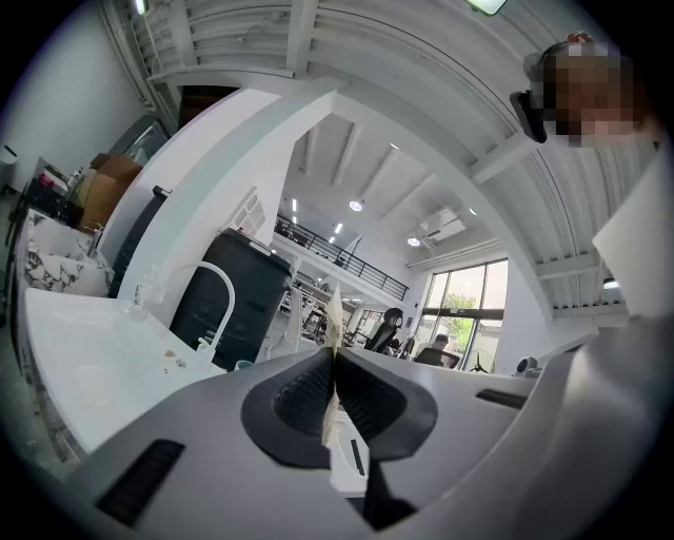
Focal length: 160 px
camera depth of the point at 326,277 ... 6.33 m.
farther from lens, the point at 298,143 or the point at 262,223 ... The point at 298,143.
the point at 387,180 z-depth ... 4.96 m.
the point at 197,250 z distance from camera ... 0.62 m.
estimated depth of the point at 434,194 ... 4.46 m.
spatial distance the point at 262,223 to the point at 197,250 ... 2.35 m.
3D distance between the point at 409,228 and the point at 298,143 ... 5.39 m.
